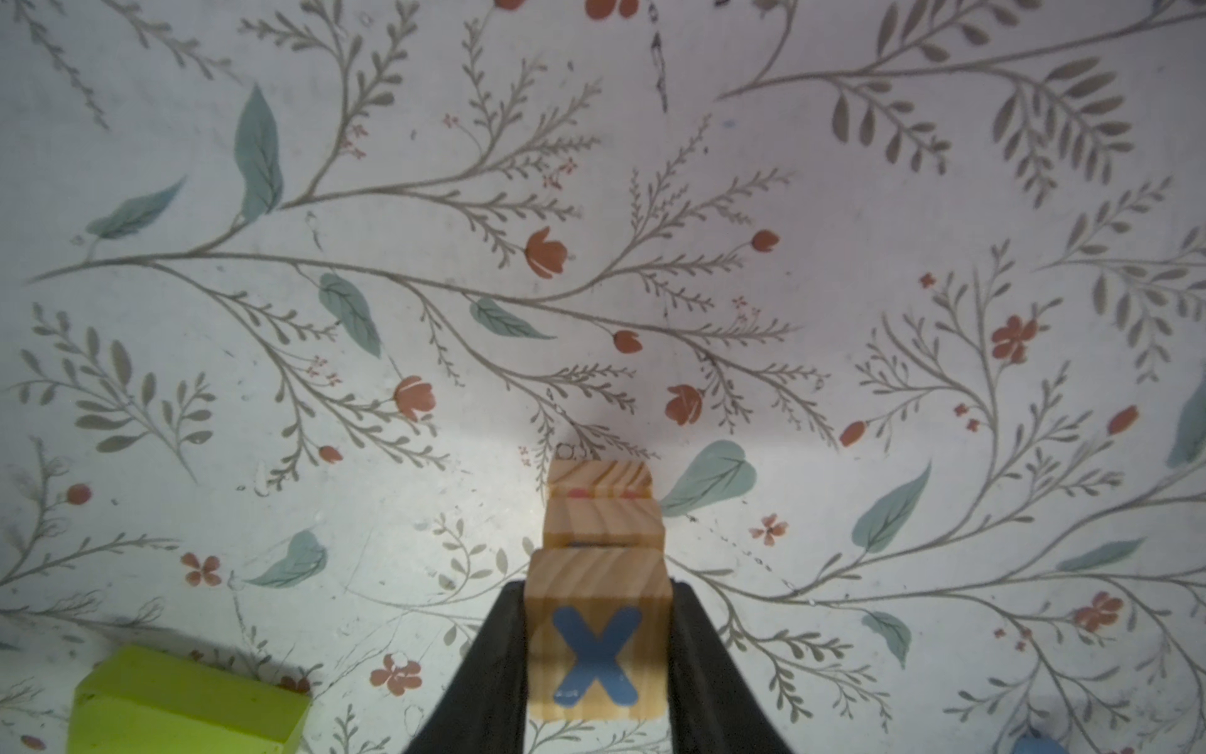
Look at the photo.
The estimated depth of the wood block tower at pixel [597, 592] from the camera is 8.2 centimetres.
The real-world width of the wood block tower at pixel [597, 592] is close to 2.9 centimetres.
